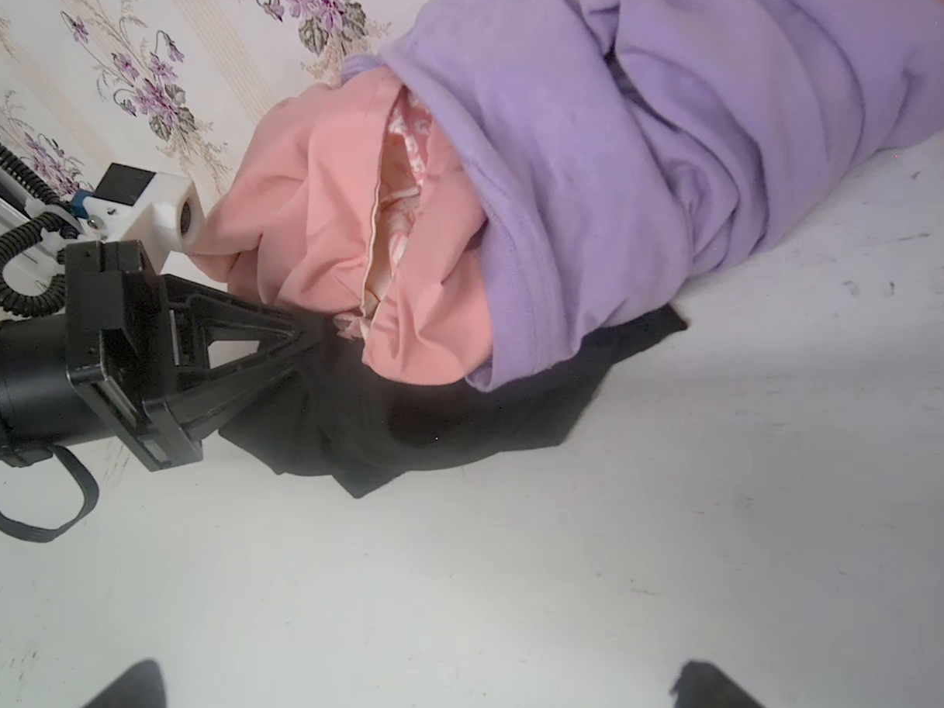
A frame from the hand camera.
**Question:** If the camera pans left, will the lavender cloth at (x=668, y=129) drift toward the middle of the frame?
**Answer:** no

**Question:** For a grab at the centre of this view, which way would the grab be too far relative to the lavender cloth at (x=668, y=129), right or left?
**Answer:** left

